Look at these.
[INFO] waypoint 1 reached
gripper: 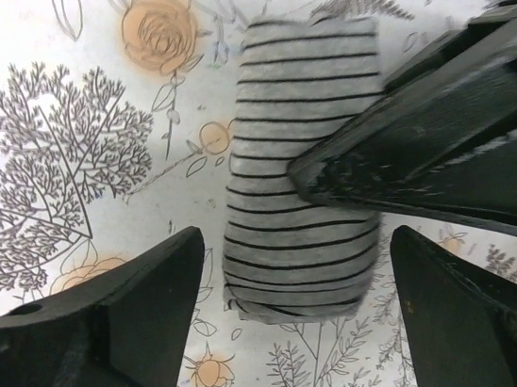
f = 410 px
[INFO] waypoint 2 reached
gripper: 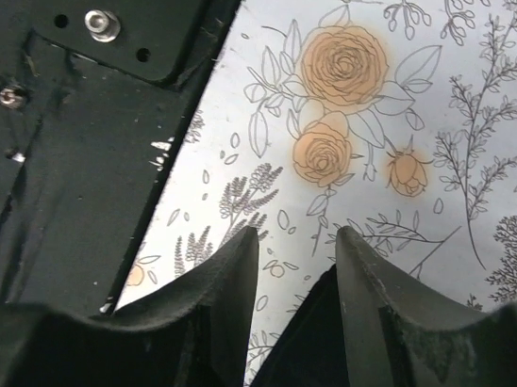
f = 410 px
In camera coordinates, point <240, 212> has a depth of 18.9 cm.
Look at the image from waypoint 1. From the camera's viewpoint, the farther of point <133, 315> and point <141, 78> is point <141, 78>.
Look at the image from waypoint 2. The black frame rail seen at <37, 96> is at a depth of 19.6 cm.
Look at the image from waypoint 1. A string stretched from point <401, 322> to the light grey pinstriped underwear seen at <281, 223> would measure 11.2 cm.
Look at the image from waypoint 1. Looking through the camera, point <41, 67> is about 14.4 cm away.
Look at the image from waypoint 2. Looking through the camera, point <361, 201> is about 18.2 cm away.
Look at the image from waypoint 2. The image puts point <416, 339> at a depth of 4.8 cm.
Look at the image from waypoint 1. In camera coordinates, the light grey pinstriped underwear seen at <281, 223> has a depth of 13.8 cm.
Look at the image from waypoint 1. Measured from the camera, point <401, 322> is 20.7 cm away.
